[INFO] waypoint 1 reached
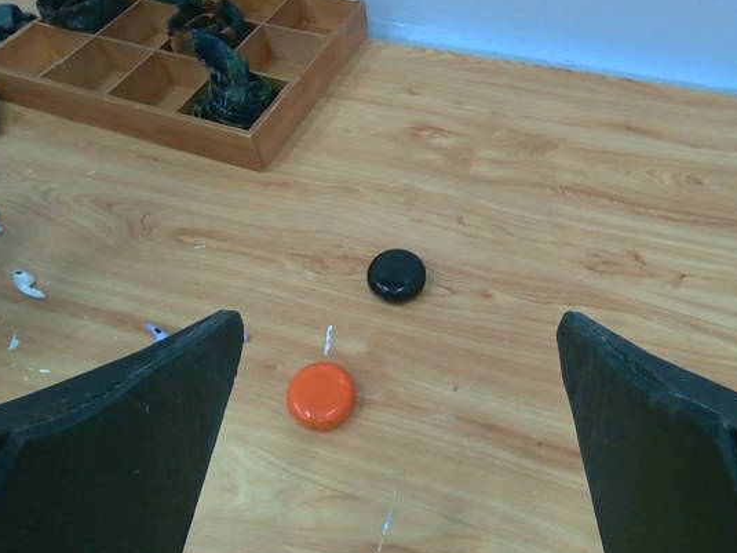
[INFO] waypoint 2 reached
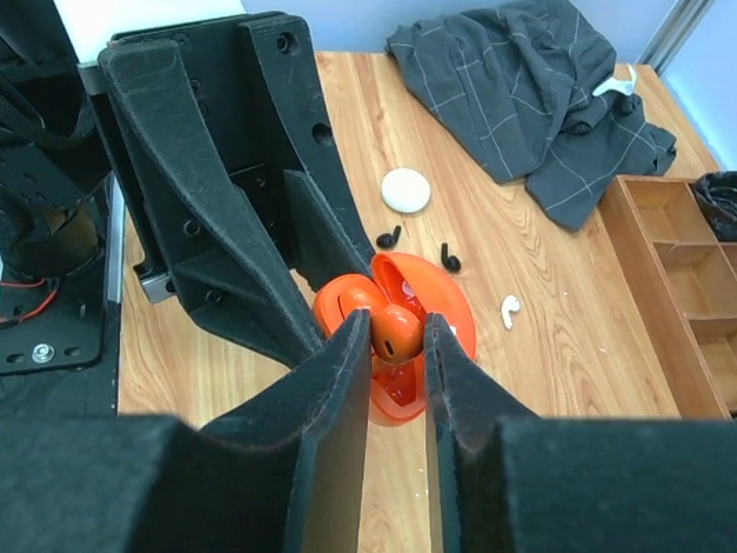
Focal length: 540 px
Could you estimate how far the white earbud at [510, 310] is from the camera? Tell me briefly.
0.502 m.
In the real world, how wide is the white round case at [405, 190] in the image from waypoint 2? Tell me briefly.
I'd estimate 0.050 m.
